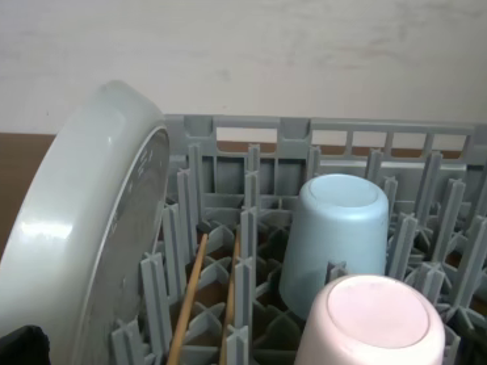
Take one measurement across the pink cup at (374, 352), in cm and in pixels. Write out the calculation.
Physical size ≈ 6.2 cm
Edges: (297, 352), (444, 352)
Apparent size = 444 − 297 = 147 px
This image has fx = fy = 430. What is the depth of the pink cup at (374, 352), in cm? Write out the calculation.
Depth = focal length × physical size / apparent size = 430 × 6.2 / 147 = 18.1 cm
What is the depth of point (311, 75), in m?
0.575
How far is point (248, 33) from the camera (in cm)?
55.5
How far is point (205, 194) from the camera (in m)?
0.446
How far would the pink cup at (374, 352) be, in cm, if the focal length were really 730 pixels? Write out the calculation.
Depth = focal length × physical size / apparent size = 730 × 6.2 / 147 = 30.8 cm
